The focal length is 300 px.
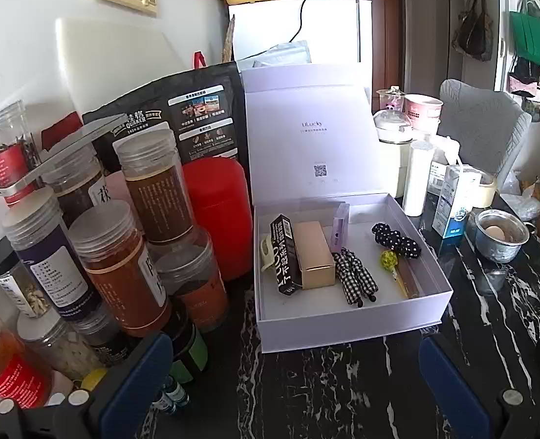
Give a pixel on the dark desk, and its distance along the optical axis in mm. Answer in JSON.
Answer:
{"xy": [343, 429], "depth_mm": 230}

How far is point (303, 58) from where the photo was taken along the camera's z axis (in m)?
0.614

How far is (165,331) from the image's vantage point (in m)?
0.260

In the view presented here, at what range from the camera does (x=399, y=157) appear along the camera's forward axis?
0.491 m

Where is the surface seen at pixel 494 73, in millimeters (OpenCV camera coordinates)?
(1486, -1049, 1434)

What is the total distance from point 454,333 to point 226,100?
45.2cm

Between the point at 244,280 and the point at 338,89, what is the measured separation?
1.250ft

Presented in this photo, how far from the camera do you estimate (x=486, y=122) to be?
655mm

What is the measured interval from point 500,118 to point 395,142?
0.432 m

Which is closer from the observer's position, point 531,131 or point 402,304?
point 402,304

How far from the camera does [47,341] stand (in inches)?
9.12

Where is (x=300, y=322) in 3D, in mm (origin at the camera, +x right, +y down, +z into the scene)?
(30, 103, 288)

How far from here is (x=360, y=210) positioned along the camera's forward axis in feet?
1.572

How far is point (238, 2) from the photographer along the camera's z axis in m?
0.868

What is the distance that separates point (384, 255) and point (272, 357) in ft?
0.669

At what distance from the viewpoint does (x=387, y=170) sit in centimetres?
50.8

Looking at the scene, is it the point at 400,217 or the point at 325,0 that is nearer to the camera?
the point at 400,217

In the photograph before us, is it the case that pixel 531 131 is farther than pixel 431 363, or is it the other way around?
pixel 531 131
